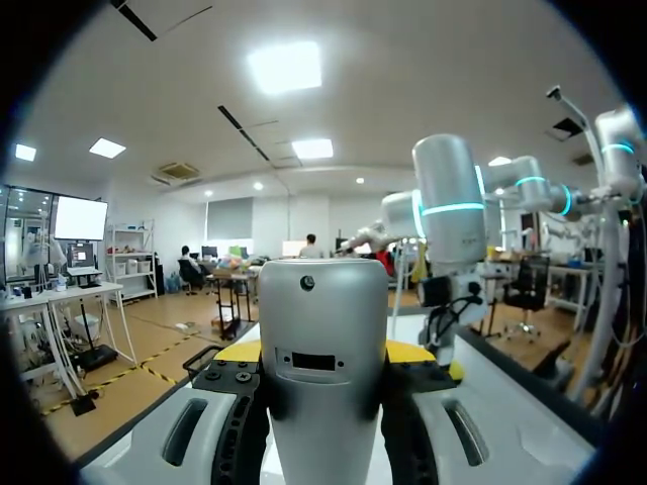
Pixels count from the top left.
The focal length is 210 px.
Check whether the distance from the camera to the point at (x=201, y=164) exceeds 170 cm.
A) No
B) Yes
B
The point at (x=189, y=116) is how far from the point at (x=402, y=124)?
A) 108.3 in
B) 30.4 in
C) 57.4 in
A
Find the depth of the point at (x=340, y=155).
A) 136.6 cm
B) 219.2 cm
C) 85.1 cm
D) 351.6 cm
D
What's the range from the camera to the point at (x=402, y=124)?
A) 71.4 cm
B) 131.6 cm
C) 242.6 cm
C
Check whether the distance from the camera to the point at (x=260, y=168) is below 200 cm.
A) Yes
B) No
B
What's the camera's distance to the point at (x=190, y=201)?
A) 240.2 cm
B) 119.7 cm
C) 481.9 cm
C
